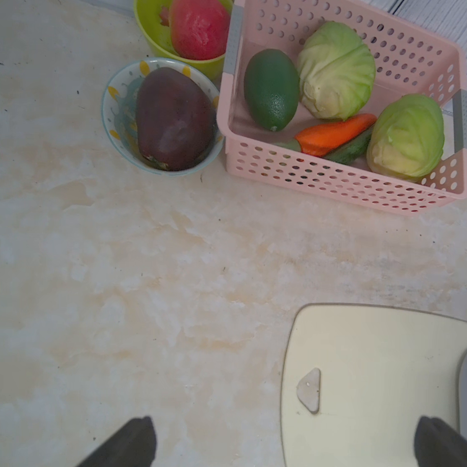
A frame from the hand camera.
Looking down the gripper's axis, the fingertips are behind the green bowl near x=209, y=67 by 11.9 inches.
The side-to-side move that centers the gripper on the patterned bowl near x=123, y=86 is 5.9 inches to the left.
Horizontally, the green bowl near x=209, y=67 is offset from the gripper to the left.
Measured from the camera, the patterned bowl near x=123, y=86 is 11.2 inches away.
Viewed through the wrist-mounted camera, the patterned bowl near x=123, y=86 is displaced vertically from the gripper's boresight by 4.1 inches up.
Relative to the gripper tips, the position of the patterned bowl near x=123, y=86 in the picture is higher.
